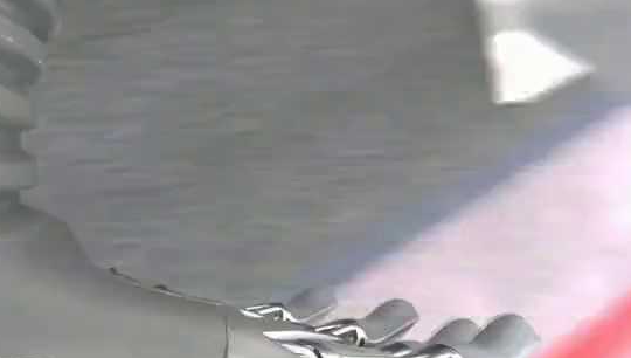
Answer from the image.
1. Estimate the distance from the camera to point (x=583, y=180).
(A) 1.08 meters (B) 1.55 meters
(B)
2. If I'm looking through this camera, how far away is point (x=140, y=136)?
(A) 0.30 meters (B) 1.05 meters (C) 0.45 meters (D) 0.69 meters
(B)
3. Which is nearer to us in this shot, point (x=319, y=59) or point (x=577, y=200)?
(A) point (x=577, y=200) (B) point (x=319, y=59)
(B)
4. In this picture, how far from the camera is point (x=429, y=62)?
(A) 2.85 meters (B) 1.87 meters (C) 1.23 meters
(C)
5. I want to know how far point (x=449, y=311) is from the camera.
(A) 0.79 meters (B) 1.48 meters (C) 0.42 meters
(B)
6. Is the gap between the camera and point (x=264, y=112) smaller than 0.49 meters?
(A) No (B) Yes
(A)
